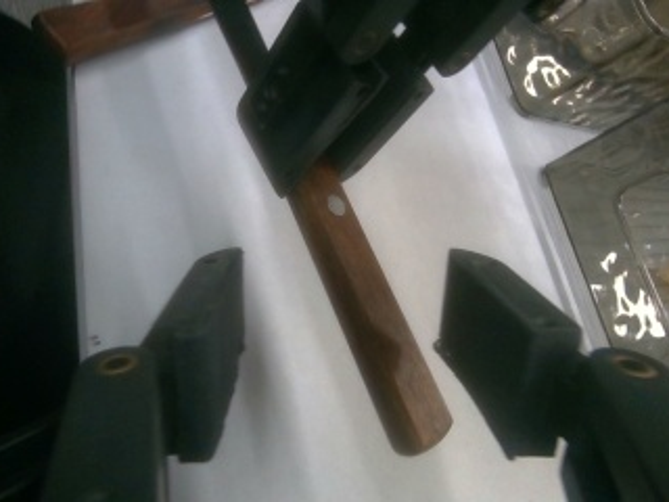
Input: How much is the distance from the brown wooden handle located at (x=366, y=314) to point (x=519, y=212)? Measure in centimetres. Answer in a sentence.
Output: The distance from the brown wooden handle located at (x=366, y=314) to point (x=519, y=212) is 17.3 cm.
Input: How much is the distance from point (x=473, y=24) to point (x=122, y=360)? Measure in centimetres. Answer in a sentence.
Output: The distance from point (x=473, y=24) to point (x=122, y=360) is 9.6 cm.
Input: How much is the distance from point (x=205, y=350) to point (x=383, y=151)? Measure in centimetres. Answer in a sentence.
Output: The distance from point (x=205, y=350) to point (x=383, y=151) is 15.8 cm.
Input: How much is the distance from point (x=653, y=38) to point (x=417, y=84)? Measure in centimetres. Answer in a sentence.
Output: The distance from point (x=653, y=38) to point (x=417, y=84) is 20.0 cm.
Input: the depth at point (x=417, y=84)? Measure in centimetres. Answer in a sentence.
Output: From where the picture was taken, point (x=417, y=84) is about 10.6 cm away.
